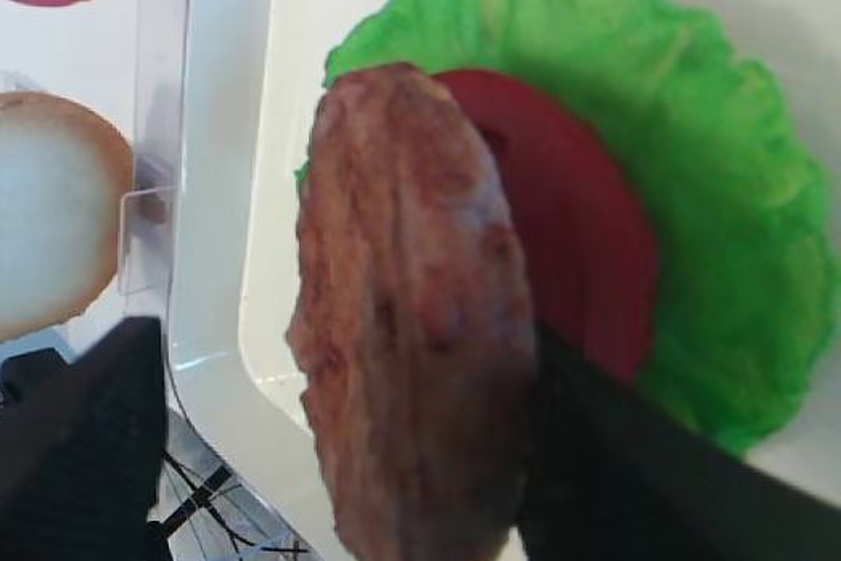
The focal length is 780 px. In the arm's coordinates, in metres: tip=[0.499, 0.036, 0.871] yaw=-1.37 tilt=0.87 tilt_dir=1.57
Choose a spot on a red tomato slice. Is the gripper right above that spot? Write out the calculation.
Red tomato slice: at (578, 214)
Spot straight below the gripper: (599, 270)
Gap right in the picture ≈ 0.013 m, after correcting for the viewing angle (in raw pixels, the point is left of the landing spot)
Gap up in the picture ≈ 0.020 m
Picture right, in the arm's axes = (cos(yaw), sin(yaw)) = (cos(-1.37), sin(-1.37)) = (0.199, -0.980)
Picture up, in the arm's axes = (-sin(yaw), cos(yaw)) = (0.980, 0.199)
Move = gap right * picture right + gap up * picture up = 0.013 * (0.199, -0.980) + 0.020 * (0.980, 0.199) = (0.022, -0.009) m
Goal = tip + move = (0.499, 0.036) + (0.022, -0.009) = (0.521, 0.027) m
Length of the move = sqrt(0.022^2 + (-0.009)^2) = 0.024 m
Lined up (within 0.02 m)? 0.024 >= 0.02, so no
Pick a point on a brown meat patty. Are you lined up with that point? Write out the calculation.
Brown meat patty: at (410, 336)
Spot straight below the gripper: (599, 270)
Gap right in the picture ≈ 0.018 m, after correcting for the viewing angle (in raw pixels, the point is left of the landing spot)
Gap up in the picture ≈ 0.011 m, after correcting for the viewing angle (in raw pixels, the point is below the landing spot)
Picture right, in the arm's axes = (cos(yaw), sin(yaw)) = (cos(-1.37), sin(-1.37)) = (0.199, -0.980)
Picture up, in the arm's axes = (-sin(yaw), cos(yaw)) = (0.980, 0.199)
Move = gap right * picture right + gap up * picture up = 0.018 * (0.199, -0.980) + 0.011 * (0.980, 0.199) = (0.014, -0.015) m
Goal = tip + move = (0.499, 0.036) + (0.014, -0.015) = (0.513, 0.021) m
Length of the move = sqrt(0.014^2 + (-0.015)^2) = 0.021 m
Lined up (within 0.02 m)? 0.021 >= 0.02, so no
